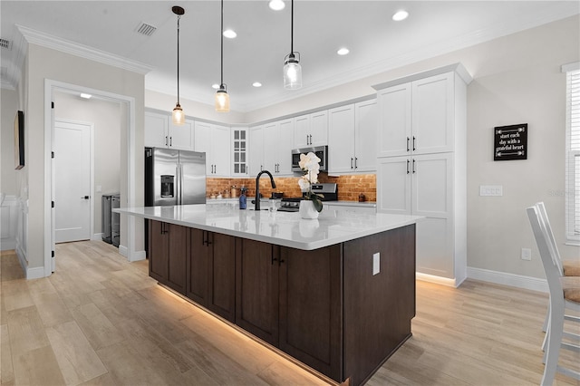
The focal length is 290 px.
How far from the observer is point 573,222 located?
301 cm

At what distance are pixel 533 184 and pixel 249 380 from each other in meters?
3.53

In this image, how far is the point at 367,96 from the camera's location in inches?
170

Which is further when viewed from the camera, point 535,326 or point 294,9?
point 294,9

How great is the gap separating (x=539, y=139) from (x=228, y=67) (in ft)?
14.0

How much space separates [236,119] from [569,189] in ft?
19.5

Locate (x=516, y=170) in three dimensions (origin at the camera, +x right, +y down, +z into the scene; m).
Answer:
(2.61, -0.26, 3.32)

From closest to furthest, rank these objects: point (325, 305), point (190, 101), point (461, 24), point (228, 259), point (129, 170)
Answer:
point (325, 305) < point (228, 259) < point (461, 24) < point (129, 170) < point (190, 101)

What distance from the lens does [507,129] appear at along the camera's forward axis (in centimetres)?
335

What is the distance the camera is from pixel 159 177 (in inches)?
189

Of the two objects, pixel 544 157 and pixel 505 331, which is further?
pixel 544 157

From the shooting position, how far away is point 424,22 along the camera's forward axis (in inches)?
133

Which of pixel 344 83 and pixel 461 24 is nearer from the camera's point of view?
pixel 461 24

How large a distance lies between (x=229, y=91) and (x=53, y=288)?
14.4 feet

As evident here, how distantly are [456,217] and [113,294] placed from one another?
3.94 metres

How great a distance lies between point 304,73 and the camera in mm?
4965

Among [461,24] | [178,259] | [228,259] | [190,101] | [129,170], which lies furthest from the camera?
[190,101]

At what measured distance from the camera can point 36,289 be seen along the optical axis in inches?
128

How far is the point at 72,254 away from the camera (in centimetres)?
488

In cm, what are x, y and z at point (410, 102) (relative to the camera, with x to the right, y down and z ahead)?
(152, -113, 361)

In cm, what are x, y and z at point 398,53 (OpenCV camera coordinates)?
(156, -202, 414)

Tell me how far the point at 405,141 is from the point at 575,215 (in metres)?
1.86

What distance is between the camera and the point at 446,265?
338 cm
